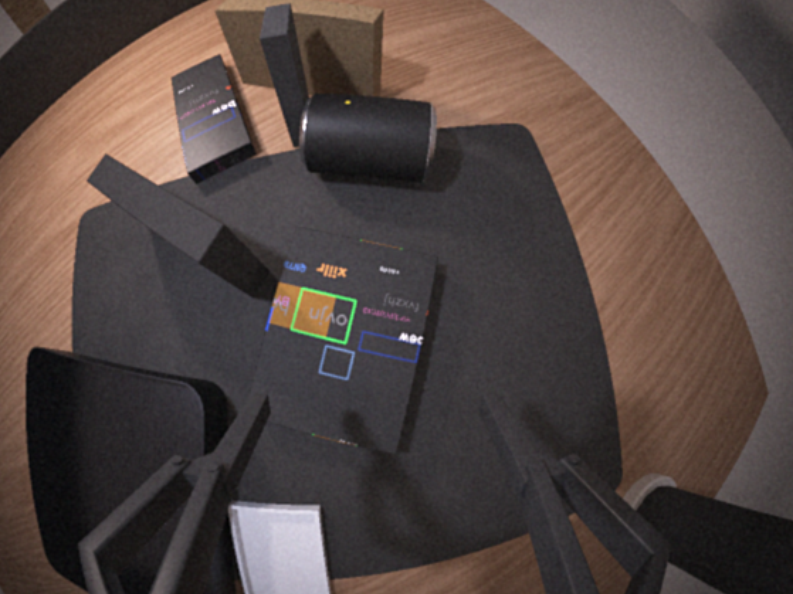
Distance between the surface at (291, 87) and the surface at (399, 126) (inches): 3.7
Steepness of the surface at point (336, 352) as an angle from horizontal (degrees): 0
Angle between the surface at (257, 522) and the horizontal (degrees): 0
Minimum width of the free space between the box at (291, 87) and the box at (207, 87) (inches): 1.5
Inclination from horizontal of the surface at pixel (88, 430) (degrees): 0
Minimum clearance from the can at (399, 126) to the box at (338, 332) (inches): 2.1
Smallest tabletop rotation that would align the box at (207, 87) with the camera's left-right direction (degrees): 64
